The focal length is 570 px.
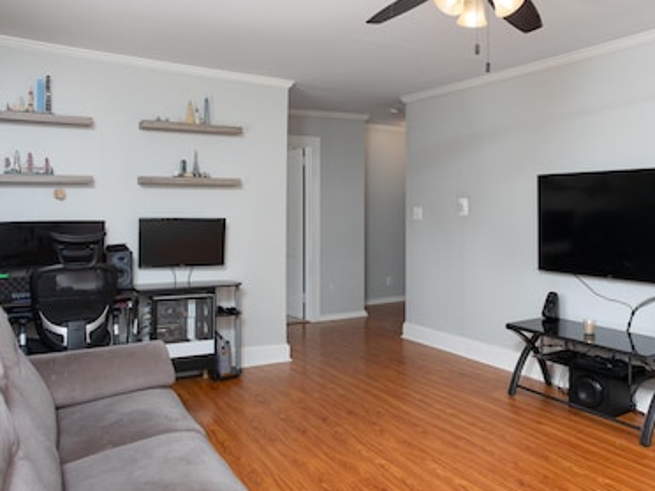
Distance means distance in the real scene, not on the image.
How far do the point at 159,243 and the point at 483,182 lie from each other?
2.82 metres

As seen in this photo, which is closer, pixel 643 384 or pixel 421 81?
pixel 643 384

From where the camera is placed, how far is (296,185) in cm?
698

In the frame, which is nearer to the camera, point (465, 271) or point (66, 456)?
point (66, 456)

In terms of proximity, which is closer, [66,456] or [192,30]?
[66,456]

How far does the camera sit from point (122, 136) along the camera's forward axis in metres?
4.52

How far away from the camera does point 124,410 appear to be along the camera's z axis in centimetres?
246

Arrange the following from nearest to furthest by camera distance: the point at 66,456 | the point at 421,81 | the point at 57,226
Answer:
the point at 66,456, the point at 57,226, the point at 421,81

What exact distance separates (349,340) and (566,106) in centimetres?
318

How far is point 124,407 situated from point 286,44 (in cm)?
265

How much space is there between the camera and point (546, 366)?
4.35 meters

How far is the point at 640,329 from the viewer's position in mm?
3764

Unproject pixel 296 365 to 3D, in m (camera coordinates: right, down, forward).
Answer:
(-0.26, 1.04, 5.11)

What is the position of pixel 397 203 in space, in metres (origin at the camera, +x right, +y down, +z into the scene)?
(1.01, -0.62, 8.08)

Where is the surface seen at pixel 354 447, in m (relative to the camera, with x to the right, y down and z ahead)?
(0.17, 1.15, 3.35)

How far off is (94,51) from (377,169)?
438 centimetres

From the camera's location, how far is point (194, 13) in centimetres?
340

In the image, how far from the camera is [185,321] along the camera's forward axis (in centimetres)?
469

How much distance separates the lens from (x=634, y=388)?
11.8ft

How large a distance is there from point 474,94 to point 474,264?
1570 millimetres

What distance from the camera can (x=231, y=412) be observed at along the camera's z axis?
3.94 meters

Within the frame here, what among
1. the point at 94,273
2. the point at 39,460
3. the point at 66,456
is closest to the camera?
the point at 39,460

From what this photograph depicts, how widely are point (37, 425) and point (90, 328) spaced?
64.4 inches
